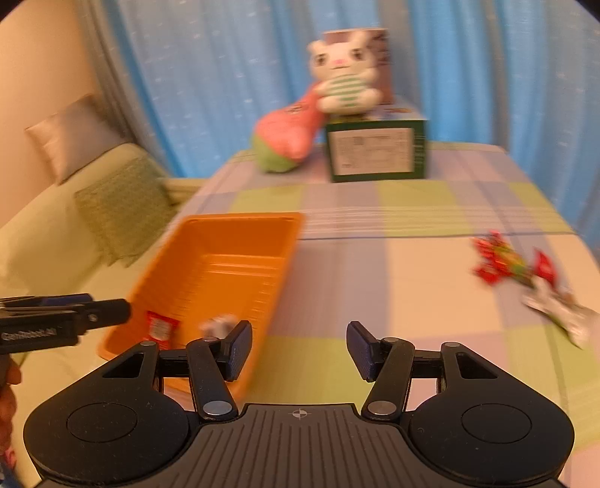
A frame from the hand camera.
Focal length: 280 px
Operator: How much further away from here is the surface at column 102, row 275 than the surface at column 374, row 119, in inches? Return JSON.
Robot: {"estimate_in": 23}
Operator: Check if the surface at column 374, row 224 is closer to camera than the surface at column 249, row 101. Return JSON.
Robot: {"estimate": true}
Operator: What's the camera depth reading for the surface at column 79, row 267, in inches? Return JSON.
Robot: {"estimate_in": 40}
Operator: Which has the larger depth value, the surface at column 506, row 321 or the surface at column 492, row 372? Return JSON.
Robot: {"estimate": "surface at column 506, row 321"}
Operator: How far is the surface at column 374, row 119 away from the surface at column 249, row 101, in inches? Return JSON.
Robot: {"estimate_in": 24}
